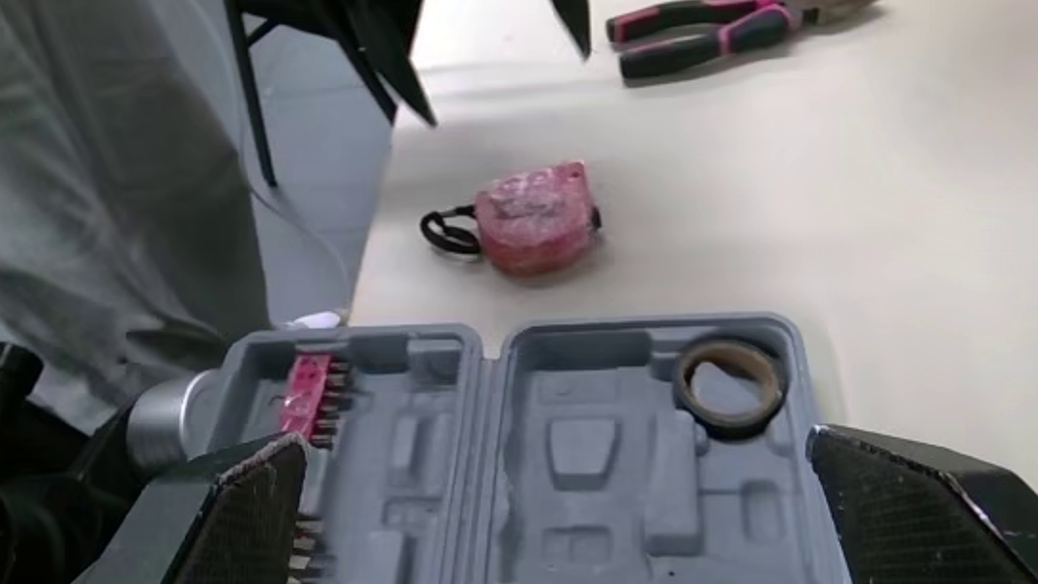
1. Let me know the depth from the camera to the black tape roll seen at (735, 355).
303 mm.
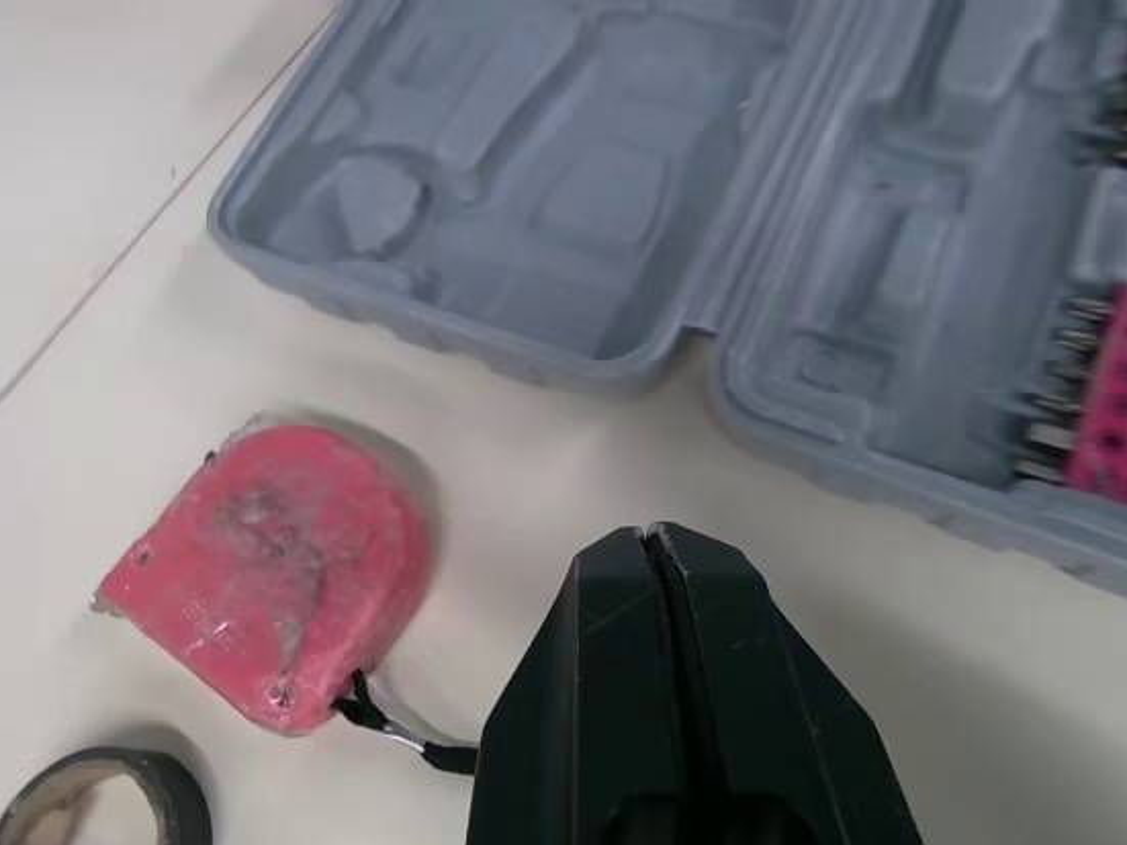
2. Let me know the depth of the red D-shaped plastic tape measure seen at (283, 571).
163 mm.
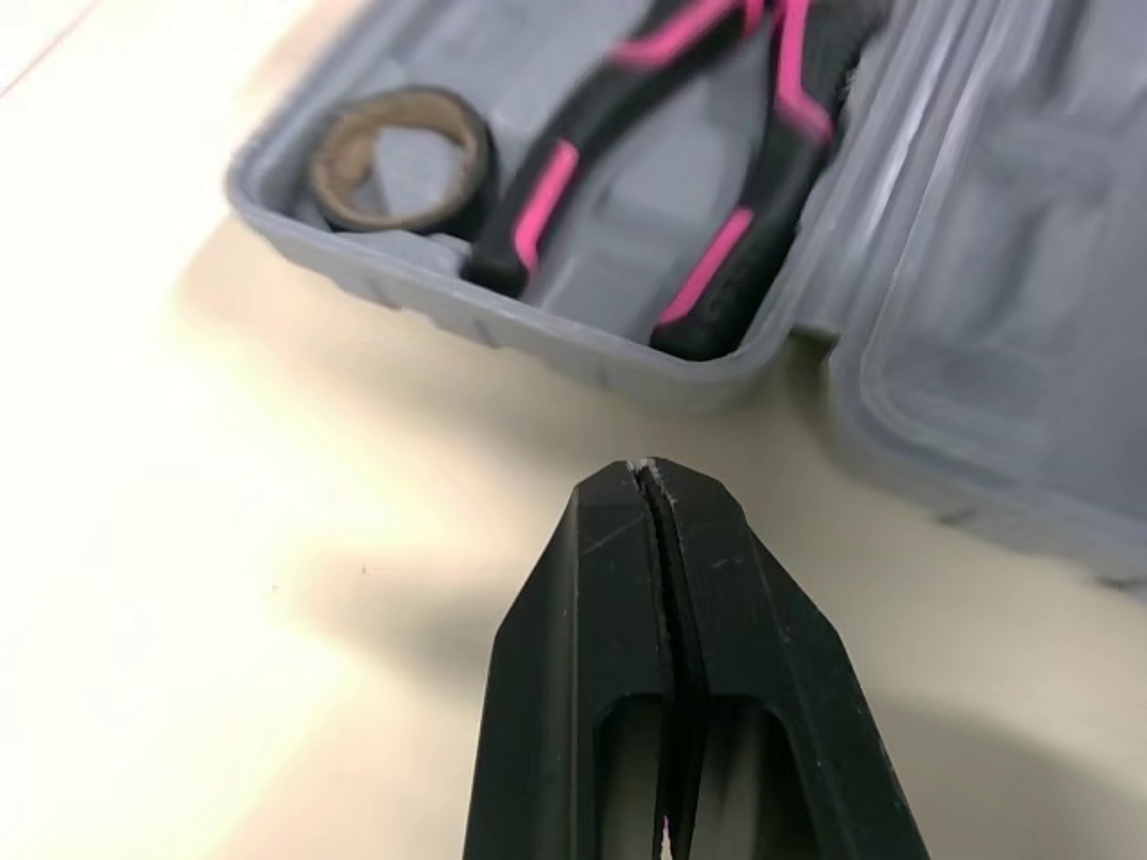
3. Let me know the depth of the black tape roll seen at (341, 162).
160 mm.
